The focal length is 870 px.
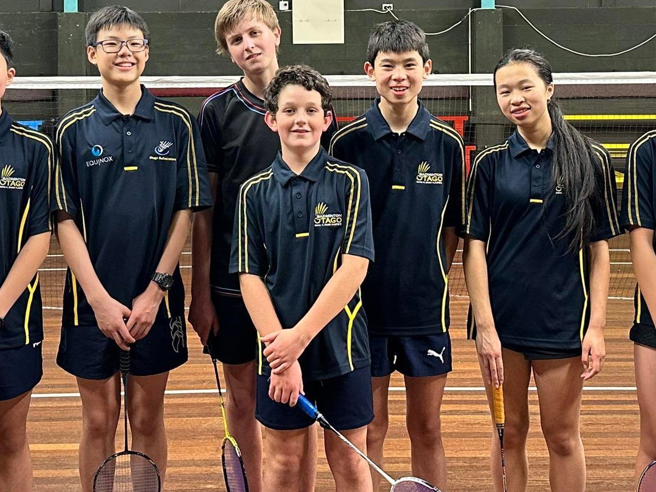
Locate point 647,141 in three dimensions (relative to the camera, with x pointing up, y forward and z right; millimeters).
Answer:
(371, 3075, 1137)

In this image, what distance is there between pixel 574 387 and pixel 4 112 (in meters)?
2.23

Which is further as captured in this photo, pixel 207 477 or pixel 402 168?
pixel 207 477

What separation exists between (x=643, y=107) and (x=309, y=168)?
36.7 feet

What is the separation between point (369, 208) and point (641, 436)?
1316 millimetres

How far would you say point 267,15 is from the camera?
3.32 meters

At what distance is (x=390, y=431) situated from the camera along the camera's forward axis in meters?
4.83

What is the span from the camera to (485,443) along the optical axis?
4616 millimetres

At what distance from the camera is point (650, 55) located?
12.9 m

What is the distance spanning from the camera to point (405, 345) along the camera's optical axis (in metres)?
3.18

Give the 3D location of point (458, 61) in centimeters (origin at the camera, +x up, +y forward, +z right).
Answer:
(279, 1309, 198)

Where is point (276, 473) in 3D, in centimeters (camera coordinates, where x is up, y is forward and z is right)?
(-76, 292, -17)

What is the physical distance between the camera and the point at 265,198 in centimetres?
289

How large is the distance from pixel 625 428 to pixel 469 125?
28.2 ft

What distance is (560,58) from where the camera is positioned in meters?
12.9

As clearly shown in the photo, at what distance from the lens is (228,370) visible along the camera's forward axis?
3472mm

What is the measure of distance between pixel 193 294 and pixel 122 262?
394mm

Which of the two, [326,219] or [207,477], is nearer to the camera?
[326,219]

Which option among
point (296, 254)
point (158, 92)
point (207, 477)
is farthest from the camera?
point (158, 92)

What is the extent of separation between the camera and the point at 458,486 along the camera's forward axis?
13.4 feet

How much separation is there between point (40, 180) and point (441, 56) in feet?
35.2

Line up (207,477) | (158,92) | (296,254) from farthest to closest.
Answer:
(158,92)
(207,477)
(296,254)

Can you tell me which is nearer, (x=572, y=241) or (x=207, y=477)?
(x=572, y=241)
